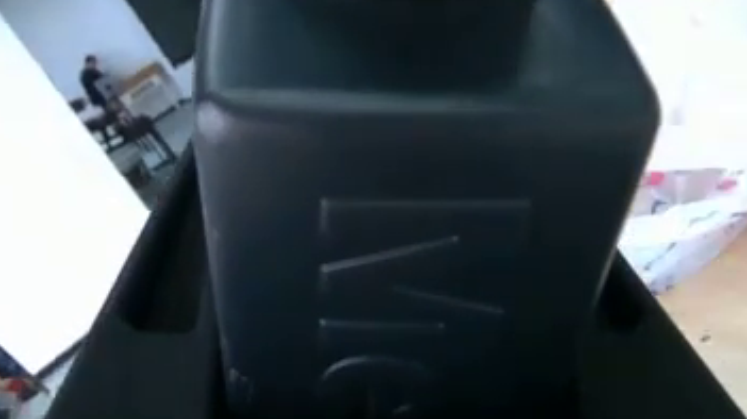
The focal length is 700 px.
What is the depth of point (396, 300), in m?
0.065
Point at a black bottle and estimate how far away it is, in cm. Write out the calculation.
Pixel: (422, 141)
Endpoints: (196, 106), (656, 106)
Apparent size = 656 − 196 = 460 px
Physical size ≈ 3.6 cm
Distance = focal length × physical size ÷ apparent size = 700 × 3.6 ÷ 460 = 5.5 cm
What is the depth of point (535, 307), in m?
0.065
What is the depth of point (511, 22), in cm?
6.1
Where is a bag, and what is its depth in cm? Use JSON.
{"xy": [720, 43], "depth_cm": 43.3}
